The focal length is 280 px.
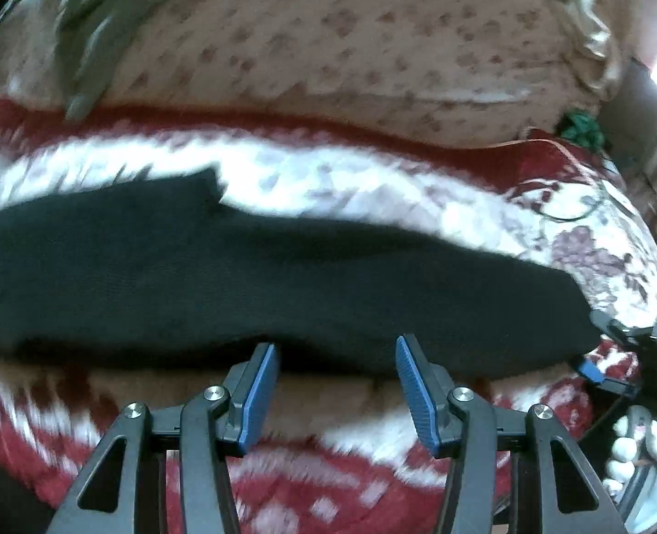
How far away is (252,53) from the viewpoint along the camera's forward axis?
327 mm

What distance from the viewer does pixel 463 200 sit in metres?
0.324

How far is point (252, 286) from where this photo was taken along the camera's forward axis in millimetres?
147

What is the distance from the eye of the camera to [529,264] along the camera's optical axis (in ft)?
0.767

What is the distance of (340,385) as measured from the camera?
0.158 metres

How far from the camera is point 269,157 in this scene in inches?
11.16

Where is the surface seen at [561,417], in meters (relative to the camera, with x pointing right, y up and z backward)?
(0.217, -0.139, -0.168)

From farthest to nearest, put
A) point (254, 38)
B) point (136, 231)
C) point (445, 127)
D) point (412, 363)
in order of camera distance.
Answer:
1. point (445, 127)
2. point (254, 38)
3. point (136, 231)
4. point (412, 363)

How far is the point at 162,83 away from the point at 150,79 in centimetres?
2.5

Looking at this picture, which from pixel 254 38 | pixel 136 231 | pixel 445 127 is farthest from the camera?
pixel 445 127

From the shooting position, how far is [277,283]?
0.152 metres

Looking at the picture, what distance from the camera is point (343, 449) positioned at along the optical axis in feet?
0.452

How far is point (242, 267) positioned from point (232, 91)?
348 millimetres

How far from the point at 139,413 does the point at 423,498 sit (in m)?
0.166

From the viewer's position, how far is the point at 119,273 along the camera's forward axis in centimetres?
13.5

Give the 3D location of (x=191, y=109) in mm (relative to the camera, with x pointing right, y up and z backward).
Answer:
(-208, 238, -345)

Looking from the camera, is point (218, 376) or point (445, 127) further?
point (445, 127)

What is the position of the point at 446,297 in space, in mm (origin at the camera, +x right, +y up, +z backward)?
(79, -20, -177)

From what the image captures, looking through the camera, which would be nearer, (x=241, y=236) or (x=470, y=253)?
(x=241, y=236)

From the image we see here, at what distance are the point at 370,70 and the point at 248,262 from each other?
0.394m

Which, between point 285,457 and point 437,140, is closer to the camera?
point 285,457

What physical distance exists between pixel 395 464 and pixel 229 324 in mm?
125

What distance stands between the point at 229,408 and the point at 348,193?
22.2 cm
